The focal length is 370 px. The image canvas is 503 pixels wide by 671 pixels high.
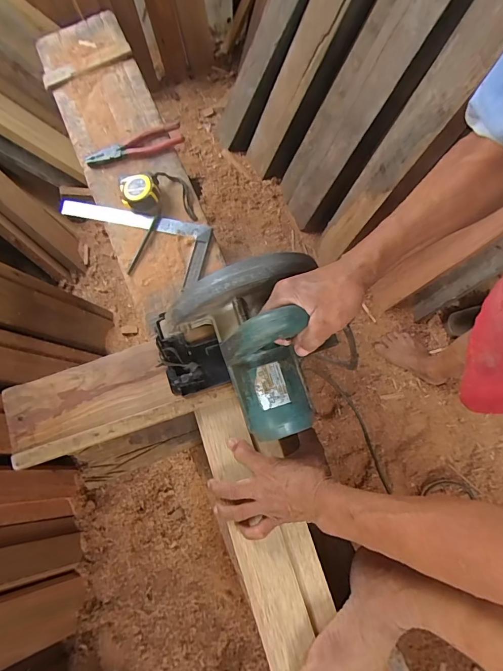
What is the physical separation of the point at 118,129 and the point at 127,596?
3.044 feet

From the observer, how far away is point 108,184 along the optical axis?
0.70m

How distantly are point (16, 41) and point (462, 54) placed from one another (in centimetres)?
99.4

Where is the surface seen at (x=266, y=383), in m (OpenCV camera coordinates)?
(0.018, 0.057, 0.451)

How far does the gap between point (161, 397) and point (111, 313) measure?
56.4 centimetres

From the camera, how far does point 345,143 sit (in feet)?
3.22

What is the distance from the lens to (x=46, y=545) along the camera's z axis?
29.02 inches

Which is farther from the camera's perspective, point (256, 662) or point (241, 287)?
point (256, 662)

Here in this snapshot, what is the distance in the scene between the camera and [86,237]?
45.97 inches

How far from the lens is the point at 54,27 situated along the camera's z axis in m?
1.09

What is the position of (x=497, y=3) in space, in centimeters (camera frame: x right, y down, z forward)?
(39.5, -53.4, 60.2)

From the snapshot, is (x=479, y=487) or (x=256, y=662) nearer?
(x=256, y=662)

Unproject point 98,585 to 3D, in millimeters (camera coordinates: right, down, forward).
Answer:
(-316, 516, 775)

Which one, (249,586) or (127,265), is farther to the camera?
(127,265)

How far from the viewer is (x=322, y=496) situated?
0.43 metres

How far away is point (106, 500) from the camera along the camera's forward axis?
32.01 inches

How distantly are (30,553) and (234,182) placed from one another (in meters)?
1.17

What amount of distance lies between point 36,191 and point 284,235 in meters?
0.75

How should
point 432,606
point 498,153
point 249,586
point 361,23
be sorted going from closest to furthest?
point 498,153, point 432,606, point 249,586, point 361,23

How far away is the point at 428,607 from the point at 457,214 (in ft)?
1.41

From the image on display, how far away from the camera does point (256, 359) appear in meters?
0.45

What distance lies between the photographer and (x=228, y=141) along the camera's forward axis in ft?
4.14

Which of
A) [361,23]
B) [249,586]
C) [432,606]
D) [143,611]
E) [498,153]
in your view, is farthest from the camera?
[361,23]
